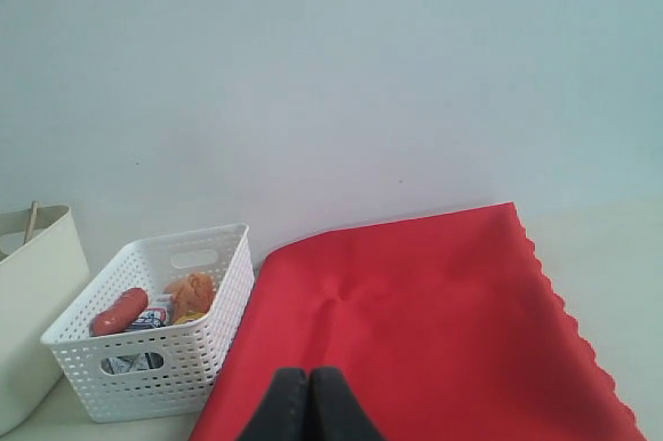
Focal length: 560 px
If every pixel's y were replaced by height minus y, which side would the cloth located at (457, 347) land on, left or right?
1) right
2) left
1
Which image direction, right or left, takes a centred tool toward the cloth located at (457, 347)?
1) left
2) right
2
